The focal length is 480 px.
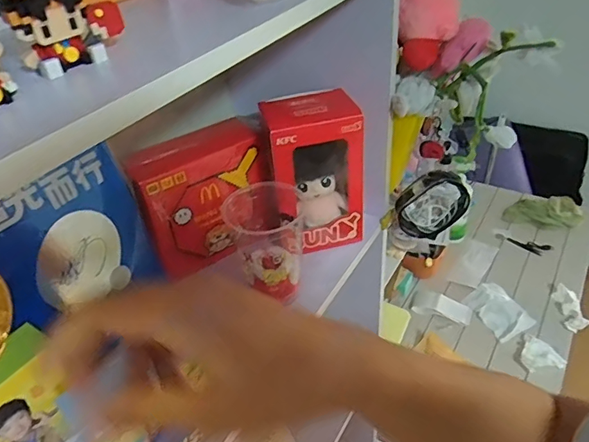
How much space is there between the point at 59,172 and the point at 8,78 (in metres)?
0.21

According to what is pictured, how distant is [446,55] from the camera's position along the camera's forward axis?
21.73 inches

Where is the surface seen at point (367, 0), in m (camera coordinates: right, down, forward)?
(0.076, -0.230, 0.502)

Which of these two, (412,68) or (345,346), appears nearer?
(345,346)

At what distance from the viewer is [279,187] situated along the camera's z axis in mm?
532

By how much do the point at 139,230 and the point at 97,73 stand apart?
256 millimetres

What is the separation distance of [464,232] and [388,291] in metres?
0.31

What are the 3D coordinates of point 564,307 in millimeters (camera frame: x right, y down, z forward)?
(569, 182, 1024)

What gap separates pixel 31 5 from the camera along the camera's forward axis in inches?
9.70

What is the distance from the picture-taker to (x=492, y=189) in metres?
1.31

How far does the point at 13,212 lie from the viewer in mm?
410

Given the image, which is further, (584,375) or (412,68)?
(584,375)

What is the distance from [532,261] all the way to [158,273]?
96.0 centimetres

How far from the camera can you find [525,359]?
0.93m

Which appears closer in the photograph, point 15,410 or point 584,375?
point 15,410

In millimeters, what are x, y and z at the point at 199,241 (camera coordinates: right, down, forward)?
(-115, 25, 580)

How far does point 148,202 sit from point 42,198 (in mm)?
111

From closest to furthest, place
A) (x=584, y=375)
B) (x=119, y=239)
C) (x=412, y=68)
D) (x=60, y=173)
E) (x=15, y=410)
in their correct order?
(x=15, y=410) < (x=60, y=173) < (x=119, y=239) < (x=412, y=68) < (x=584, y=375)

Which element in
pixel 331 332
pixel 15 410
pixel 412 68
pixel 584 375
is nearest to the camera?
pixel 331 332

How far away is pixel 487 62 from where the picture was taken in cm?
52.3

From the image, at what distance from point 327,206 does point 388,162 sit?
10.2 centimetres

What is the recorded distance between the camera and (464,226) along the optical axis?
1.22m

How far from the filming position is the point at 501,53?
1.736 feet
